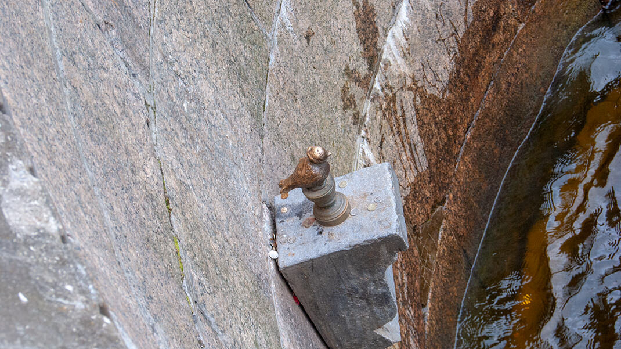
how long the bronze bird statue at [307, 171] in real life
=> 0.14 m
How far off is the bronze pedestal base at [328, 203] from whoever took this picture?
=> 1.65 m
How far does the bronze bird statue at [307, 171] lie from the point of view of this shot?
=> 1.54 m
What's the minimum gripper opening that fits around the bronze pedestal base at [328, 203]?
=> 0.10 m
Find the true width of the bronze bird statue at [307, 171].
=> 0.06 m
